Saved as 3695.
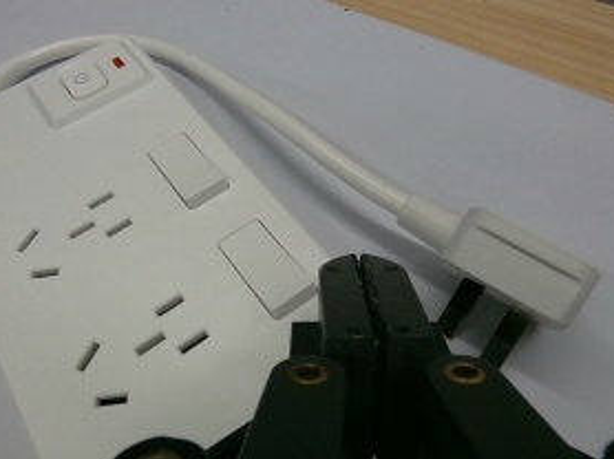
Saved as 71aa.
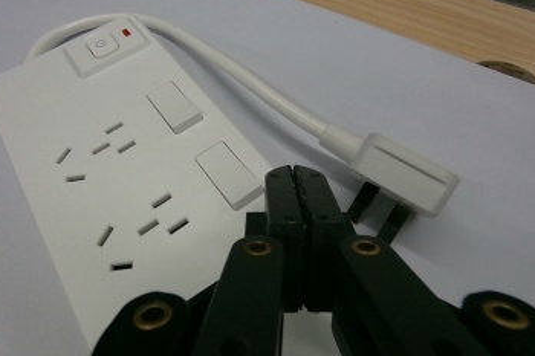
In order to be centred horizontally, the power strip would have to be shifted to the right.
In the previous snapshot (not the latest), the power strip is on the left.
